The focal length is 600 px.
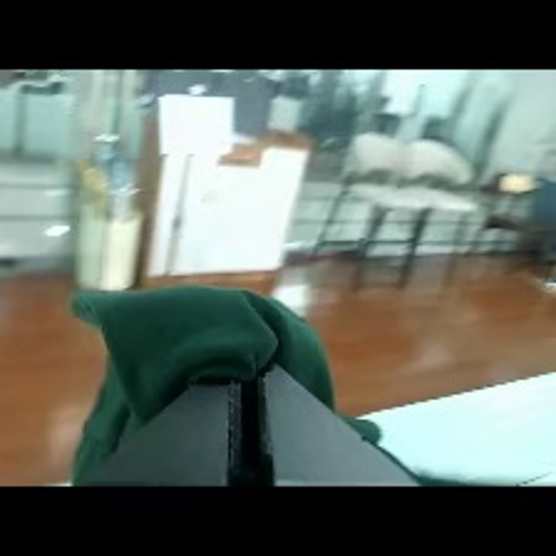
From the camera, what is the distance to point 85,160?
2005mm

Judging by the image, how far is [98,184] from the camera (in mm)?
2030
